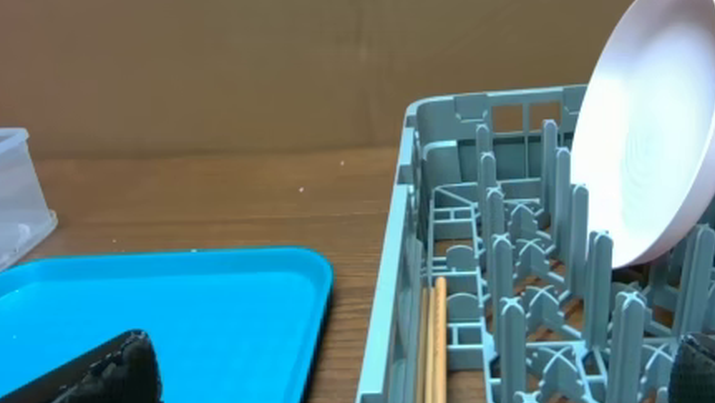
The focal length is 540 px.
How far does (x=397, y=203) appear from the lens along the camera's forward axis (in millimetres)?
317

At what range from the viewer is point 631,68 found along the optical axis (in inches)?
14.22

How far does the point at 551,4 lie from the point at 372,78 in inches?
8.26

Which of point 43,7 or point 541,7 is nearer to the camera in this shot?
point 541,7

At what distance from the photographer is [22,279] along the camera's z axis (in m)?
0.488

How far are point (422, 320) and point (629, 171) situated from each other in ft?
0.568

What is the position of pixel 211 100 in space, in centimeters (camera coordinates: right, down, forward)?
(-17.5, -12.4, 66.6)

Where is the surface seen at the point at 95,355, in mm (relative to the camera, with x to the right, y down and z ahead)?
(-39, 23, 87)

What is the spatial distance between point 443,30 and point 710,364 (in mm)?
529

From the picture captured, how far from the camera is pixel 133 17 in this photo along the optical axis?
634 mm

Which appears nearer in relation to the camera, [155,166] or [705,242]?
[705,242]

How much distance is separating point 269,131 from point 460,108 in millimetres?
283

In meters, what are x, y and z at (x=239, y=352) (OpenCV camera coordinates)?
(-0.077, 0.099, 0.374)

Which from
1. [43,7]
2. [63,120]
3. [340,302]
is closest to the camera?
[340,302]

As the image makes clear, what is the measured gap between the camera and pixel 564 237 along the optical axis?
38.5 cm

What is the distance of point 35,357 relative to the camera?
15.98 inches

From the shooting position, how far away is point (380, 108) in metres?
0.623

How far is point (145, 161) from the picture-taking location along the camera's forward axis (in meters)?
0.712

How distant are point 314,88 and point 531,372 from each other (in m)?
0.425

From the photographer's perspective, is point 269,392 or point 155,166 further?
point 155,166

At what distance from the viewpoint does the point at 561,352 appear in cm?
30.3

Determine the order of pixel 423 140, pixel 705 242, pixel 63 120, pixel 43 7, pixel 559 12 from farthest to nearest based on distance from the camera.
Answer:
pixel 63 120 → pixel 43 7 → pixel 559 12 → pixel 423 140 → pixel 705 242

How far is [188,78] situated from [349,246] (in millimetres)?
328
